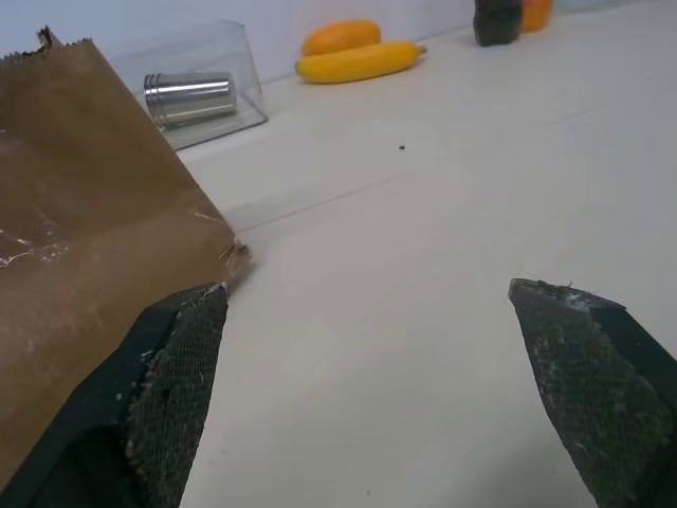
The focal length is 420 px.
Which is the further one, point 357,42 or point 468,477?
point 357,42

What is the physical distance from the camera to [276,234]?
0.855 feet

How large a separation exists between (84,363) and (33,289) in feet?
0.110

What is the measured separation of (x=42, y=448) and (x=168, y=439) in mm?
18

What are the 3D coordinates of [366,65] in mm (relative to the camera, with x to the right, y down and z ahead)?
(35, -236, 509)

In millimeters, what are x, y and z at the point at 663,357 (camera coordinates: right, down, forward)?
(50, 15, 63)

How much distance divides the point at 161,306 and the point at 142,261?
0.382 feet

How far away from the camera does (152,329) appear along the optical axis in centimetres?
7.1

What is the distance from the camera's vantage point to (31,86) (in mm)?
159

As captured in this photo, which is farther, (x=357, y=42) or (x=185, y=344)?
(x=357, y=42)

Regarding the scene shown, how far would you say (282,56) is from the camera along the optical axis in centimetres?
59.1

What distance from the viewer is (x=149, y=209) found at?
193 mm

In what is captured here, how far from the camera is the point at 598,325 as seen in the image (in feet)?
0.229

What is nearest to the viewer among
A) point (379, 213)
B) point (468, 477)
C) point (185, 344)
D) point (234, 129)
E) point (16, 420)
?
point (185, 344)

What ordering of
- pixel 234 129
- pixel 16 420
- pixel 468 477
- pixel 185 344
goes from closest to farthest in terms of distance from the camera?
pixel 185 344
pixel 468 477
pixel 16 420
pixel 234 129

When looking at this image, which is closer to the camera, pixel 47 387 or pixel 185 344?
pixel 185 344

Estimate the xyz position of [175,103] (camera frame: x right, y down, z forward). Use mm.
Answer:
(-183, -174, 466)

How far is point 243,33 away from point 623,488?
0.618 m

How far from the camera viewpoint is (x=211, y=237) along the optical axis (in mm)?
210

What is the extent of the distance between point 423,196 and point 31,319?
209 mm

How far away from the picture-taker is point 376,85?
1.619 ft

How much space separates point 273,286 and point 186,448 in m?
0.147

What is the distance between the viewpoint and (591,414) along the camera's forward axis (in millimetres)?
71
